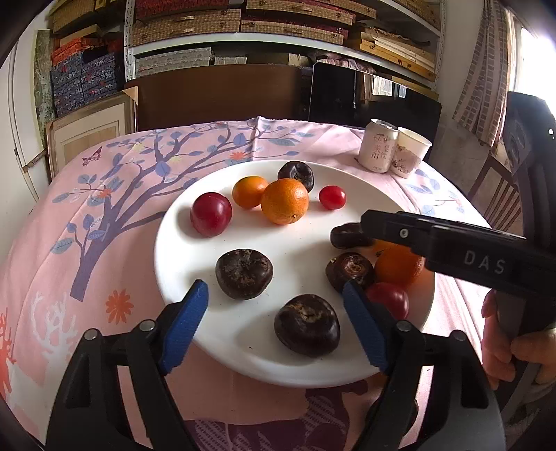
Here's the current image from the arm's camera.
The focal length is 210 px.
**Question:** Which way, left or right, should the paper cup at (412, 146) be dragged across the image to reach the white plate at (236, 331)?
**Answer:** left

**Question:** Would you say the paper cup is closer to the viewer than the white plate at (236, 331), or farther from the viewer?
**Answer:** farther

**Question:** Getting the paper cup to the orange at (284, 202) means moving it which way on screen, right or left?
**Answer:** left

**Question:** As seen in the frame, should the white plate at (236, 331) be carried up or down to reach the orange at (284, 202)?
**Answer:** up

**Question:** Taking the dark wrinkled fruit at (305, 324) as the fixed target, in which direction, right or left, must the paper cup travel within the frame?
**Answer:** left

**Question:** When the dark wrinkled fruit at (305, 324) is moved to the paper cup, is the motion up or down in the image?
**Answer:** up

